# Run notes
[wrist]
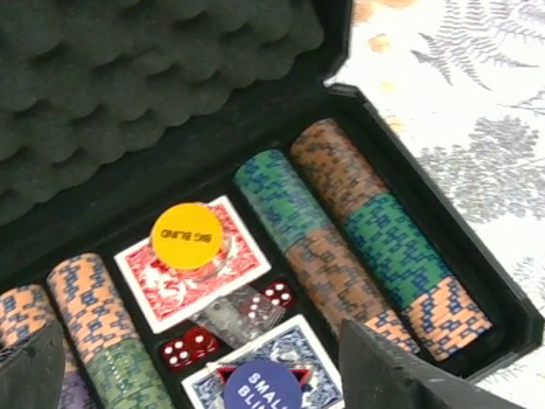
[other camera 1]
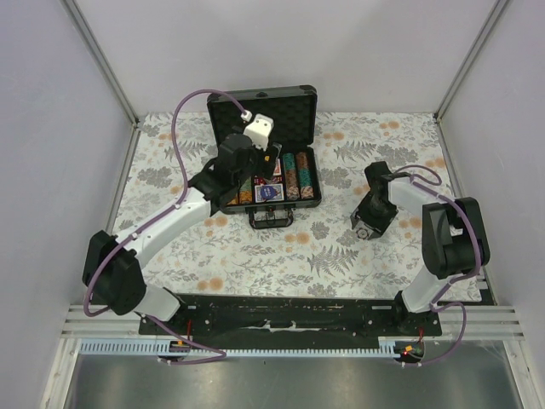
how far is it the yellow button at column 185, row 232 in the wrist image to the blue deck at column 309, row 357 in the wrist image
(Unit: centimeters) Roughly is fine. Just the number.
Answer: 12
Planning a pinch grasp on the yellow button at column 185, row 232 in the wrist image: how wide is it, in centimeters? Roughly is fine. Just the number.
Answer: 5
